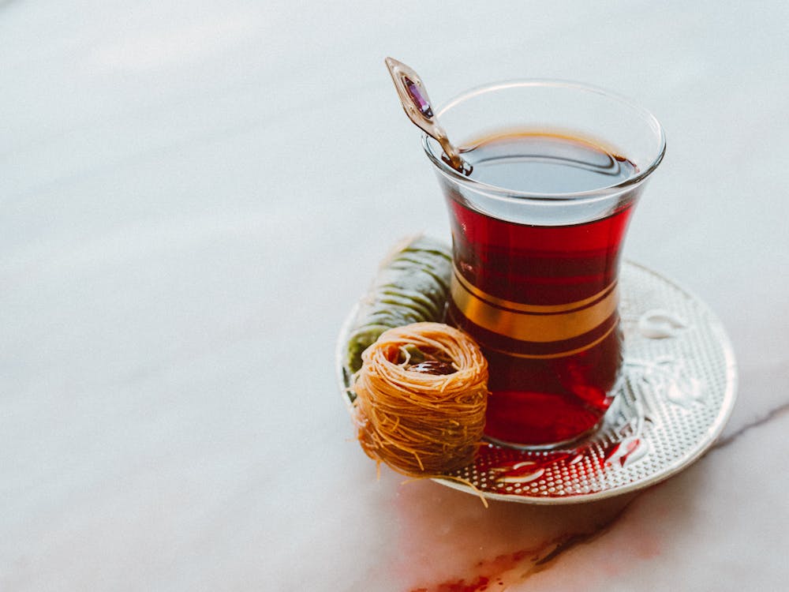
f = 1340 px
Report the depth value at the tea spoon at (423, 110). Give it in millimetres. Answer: 346 mm
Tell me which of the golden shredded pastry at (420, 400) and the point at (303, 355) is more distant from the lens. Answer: the point at (303, 355)
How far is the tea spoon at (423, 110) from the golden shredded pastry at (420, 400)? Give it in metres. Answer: 0.074 m
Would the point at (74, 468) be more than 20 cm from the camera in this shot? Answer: yep
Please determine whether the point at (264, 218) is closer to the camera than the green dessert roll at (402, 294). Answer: nope
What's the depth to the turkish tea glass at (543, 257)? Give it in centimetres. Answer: 34.2 cm
